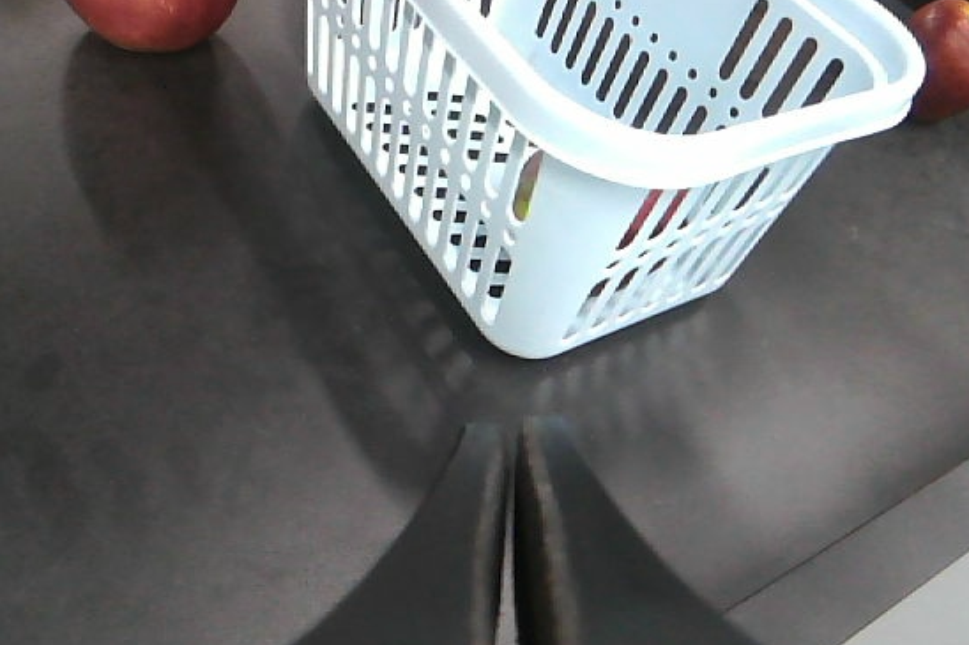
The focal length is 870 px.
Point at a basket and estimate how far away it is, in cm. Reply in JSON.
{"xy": [587, 83], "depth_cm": 51.7}
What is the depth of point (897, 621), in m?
0.339
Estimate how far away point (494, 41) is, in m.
0.288
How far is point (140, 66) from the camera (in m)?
0.467
